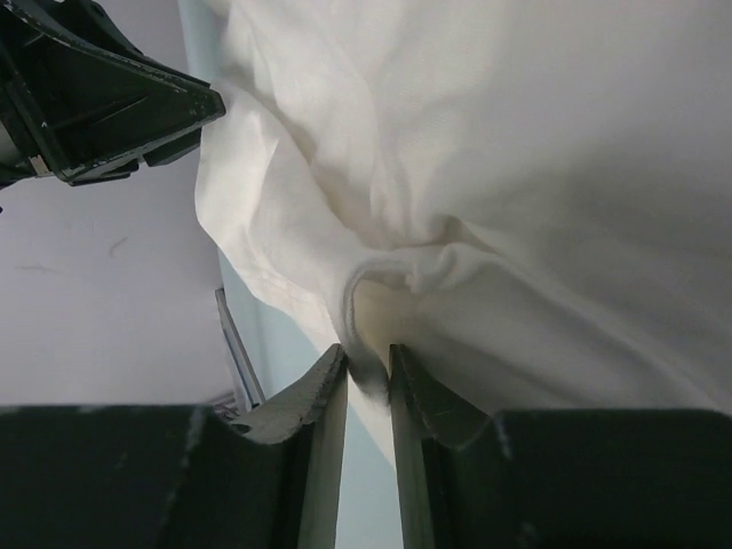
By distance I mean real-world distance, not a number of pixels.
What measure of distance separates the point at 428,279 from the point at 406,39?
0.06 metres

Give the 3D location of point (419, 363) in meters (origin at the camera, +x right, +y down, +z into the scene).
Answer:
(0.012, 0.022, 0.117)

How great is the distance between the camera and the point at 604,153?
6.4cm

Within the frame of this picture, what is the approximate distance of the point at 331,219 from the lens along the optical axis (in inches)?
5.46

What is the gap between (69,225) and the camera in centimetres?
55.1

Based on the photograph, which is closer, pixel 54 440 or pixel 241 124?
pixel 54 440

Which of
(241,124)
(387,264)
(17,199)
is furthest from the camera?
(17,199)

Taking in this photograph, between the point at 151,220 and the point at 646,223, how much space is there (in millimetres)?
633

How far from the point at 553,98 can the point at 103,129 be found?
22.9 cm

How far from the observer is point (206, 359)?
829mm

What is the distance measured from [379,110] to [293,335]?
0.712ft

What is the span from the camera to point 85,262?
23.31 inches

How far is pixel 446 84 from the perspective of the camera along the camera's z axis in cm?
9.1

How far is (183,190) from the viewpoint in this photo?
58.9cm

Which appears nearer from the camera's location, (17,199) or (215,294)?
(17,199)

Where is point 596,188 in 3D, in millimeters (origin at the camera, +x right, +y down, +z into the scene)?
(34, -13, 66)

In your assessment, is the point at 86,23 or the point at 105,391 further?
the point at 105,391

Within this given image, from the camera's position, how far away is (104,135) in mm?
224

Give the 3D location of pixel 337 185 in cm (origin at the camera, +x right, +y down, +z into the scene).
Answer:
(-1.1, -2.9, 14.3)

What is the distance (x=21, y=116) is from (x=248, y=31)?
4.91 inches

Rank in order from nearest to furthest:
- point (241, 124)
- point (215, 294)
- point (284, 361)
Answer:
point (241, 124) → point (284, 361) → point (215, 294)

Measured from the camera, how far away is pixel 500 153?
0.08 metres

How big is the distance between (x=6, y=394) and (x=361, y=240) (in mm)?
786
